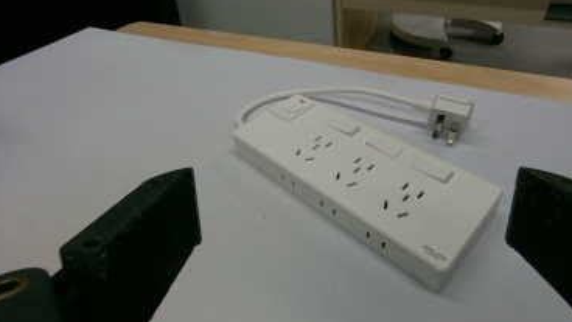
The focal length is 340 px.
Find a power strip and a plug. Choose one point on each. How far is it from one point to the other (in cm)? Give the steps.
Power strip: at (414, 206), depth: about 23.0 cm
Plug: at (451, 112), depth: about 30.1 cm
Offset in the image plane: about 9.0 cm
Depth offset = 30.1 - 23.0 = 7.1 cm
Total distance = sqrt(offset in the image plane^2 + depth offset^2) = sqrt(9.0^2 + 7.1^2) = 11.5 cm
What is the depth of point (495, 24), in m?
1.805
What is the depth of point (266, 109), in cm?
37.6
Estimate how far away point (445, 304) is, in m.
0.203
